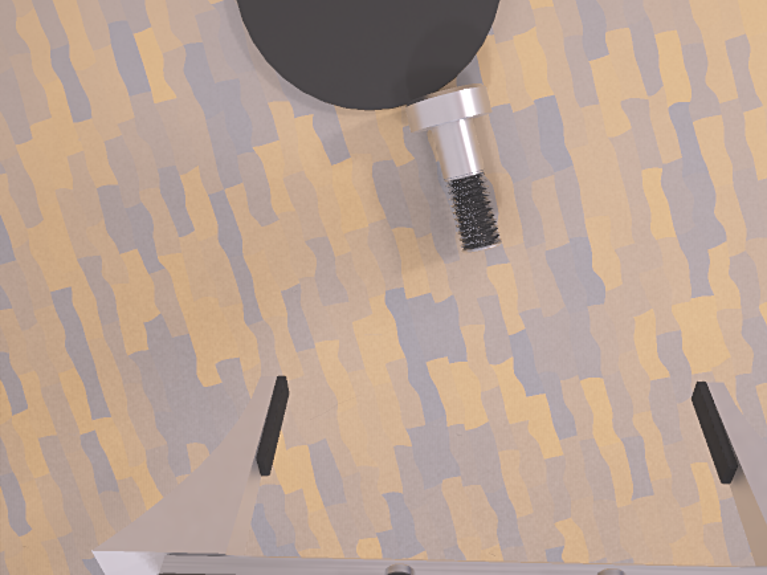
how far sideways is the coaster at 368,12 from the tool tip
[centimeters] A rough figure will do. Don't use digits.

four centimetres left

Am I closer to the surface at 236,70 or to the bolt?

the bolt

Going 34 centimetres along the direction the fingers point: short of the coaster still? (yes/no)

no

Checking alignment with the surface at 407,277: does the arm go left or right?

left

